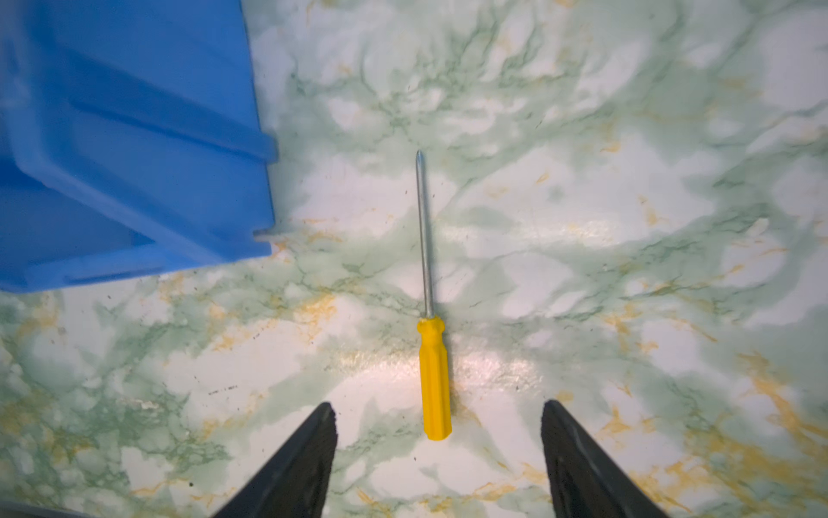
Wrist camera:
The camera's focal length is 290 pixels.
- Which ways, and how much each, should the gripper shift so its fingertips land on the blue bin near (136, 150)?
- left by 116 millimeters, up by 69 millimeters, forward by 61 millimeters
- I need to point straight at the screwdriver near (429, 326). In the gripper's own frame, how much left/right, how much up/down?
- right by 3 millimeters, down by 32 millimeters
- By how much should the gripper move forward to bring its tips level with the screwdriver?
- about 79 millimeters
